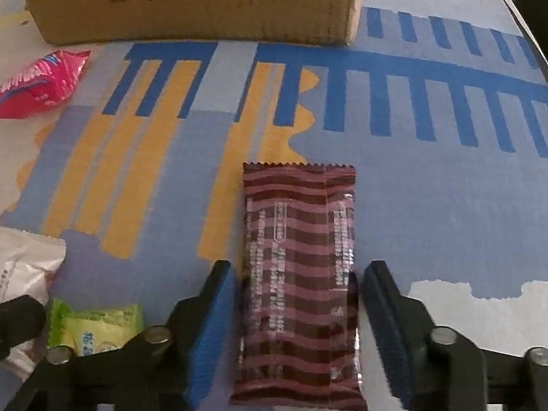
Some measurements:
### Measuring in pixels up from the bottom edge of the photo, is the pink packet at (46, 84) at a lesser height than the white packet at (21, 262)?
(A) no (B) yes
(A) no

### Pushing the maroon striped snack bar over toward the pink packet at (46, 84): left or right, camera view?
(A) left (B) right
(A) left

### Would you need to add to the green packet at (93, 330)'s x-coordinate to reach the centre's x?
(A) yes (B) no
(A) yes

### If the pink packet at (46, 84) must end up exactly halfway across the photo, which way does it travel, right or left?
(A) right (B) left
(A) right

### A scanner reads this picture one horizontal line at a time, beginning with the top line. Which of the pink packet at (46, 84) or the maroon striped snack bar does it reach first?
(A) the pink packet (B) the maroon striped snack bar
(A) the pink packet

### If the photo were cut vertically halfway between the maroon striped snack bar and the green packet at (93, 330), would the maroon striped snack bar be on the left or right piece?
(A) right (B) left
(A) right

